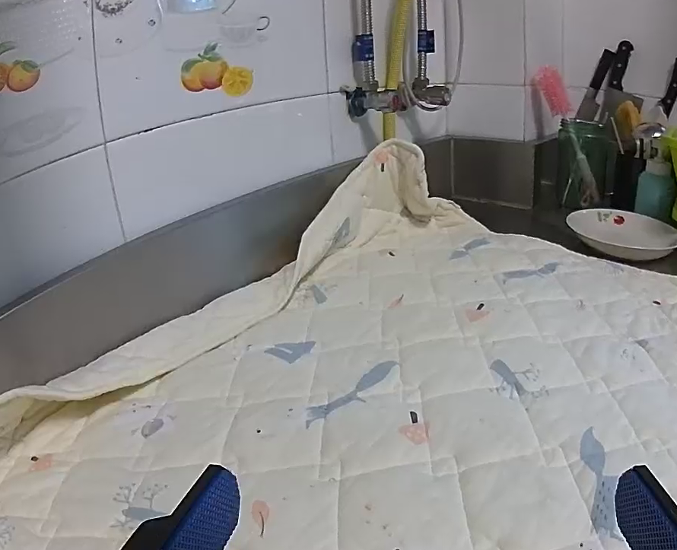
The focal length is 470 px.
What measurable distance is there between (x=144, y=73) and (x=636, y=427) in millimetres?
550

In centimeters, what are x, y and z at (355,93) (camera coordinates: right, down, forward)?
(1.6, -26.6, 65.3)

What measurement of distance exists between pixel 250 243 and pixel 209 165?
0.108 metres

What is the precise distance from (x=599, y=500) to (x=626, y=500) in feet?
0.614

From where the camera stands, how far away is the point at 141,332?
1.519 feet

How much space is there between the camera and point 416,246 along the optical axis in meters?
0.639

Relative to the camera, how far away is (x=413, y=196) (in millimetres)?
672

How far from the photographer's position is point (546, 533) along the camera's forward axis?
21.9 centimetres

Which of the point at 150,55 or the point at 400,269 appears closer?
the point at 150,55

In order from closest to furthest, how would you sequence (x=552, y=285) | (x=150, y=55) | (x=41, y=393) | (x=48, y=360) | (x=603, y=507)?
(x=603, y=507)
(x=41, y=393)
(x=48, y=360)
(x=150, y=55)
(x=552, y=285)

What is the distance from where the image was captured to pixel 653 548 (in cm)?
7.0

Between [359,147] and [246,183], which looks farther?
[359,147]

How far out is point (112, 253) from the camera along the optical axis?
1.438ft

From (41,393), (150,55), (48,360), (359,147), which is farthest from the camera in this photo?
(359,147)

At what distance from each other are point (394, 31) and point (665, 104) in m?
0.564

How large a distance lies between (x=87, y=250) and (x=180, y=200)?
0.394 feet

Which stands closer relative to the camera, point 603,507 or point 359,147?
point 603,507

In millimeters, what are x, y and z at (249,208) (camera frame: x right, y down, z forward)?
(-108, -81, 558)

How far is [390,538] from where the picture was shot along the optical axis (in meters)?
0.237

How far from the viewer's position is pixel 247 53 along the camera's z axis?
20.32 inches

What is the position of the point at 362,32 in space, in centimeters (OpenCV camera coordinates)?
(2.0, -35.4, 62.0)

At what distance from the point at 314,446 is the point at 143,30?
16.97 inches

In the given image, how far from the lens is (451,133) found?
0.869 metres
